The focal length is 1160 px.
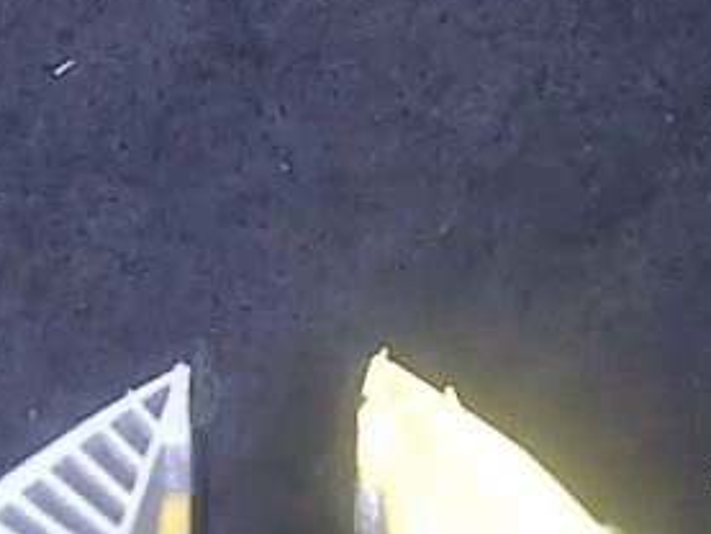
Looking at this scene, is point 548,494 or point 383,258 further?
point 383,258

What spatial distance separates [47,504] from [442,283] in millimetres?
62

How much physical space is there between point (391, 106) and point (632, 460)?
5.4 cm

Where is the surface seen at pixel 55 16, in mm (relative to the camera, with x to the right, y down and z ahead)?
(-38, -32, 146)

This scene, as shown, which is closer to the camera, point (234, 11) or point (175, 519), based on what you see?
point (175, 519)

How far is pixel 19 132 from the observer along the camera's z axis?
0.475ft

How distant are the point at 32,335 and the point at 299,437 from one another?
0.117 ft

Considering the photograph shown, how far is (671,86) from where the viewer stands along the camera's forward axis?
6.02 inches

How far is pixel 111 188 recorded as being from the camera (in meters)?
0.146

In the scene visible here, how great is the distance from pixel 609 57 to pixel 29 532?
94 mm

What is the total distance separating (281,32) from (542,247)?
0.043 m

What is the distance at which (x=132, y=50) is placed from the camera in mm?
146

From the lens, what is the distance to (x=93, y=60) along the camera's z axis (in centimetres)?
14.6

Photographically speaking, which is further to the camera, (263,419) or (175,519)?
(263,419)

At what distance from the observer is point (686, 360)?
0.151 metres

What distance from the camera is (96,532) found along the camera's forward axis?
10.2 cm

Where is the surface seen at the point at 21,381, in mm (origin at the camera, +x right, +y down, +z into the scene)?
(-41, 14, 144)

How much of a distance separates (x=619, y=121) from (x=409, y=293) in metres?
0.035

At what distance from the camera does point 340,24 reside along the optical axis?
149mm

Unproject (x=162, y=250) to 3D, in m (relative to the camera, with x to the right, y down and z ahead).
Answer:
(-0.024, -0.002, 0.146)

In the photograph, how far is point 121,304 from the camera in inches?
5.72
